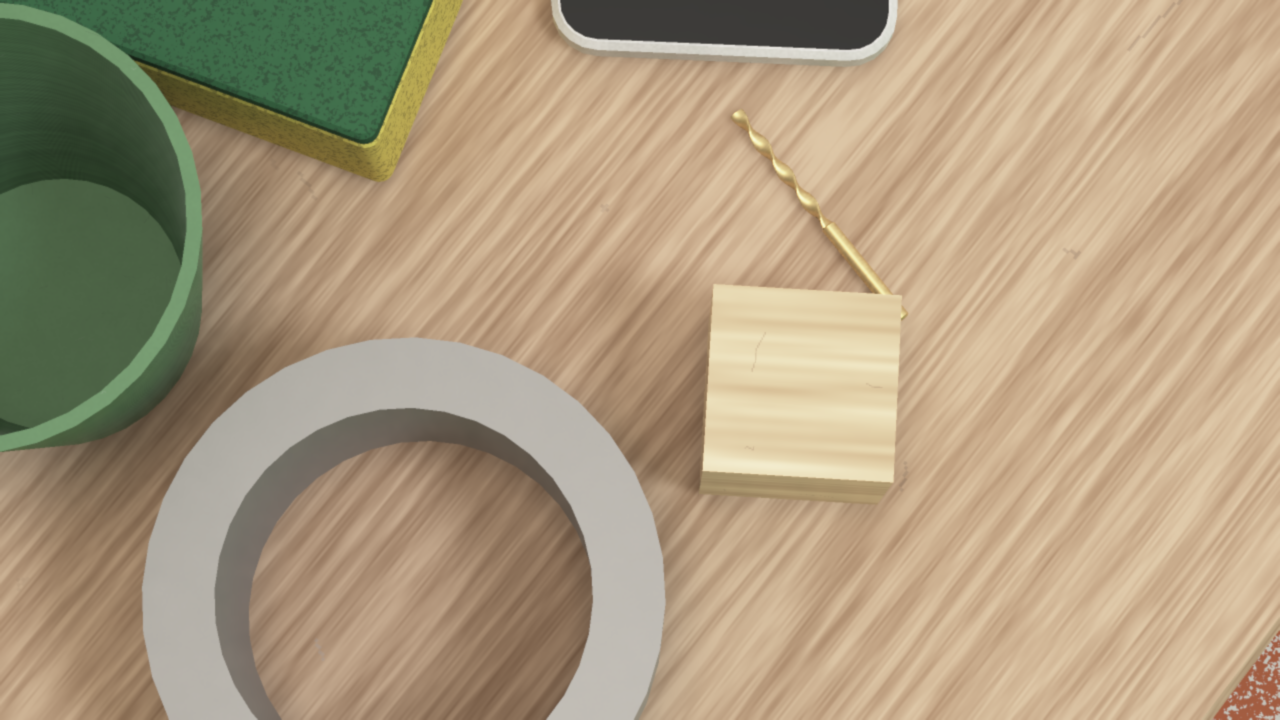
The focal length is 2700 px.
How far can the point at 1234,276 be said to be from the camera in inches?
23.65

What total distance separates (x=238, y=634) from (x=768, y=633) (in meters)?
0.11

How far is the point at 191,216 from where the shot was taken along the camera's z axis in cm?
51.8

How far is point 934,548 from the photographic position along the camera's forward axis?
1.937 ft

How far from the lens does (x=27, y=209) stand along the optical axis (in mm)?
599

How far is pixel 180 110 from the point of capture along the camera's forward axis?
1.993 ft

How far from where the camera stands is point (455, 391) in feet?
1.80

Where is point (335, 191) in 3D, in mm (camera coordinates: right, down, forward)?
(-68, -38, 604)

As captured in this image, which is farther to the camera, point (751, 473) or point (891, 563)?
point (891, 563)

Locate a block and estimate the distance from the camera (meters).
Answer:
(800, 394), 0.557 meters

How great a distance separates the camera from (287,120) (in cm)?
57.4

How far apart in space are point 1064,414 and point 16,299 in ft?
0.76

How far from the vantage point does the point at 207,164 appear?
60.5 cm

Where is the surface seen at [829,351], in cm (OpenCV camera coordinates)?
(3.9, -0.2, 55.8)

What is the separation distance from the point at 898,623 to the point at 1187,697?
6.4 centimetres

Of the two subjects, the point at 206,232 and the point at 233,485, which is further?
the point at 206,232

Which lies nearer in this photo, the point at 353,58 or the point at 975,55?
the point at 353,58

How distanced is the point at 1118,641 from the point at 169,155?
0.23 metres
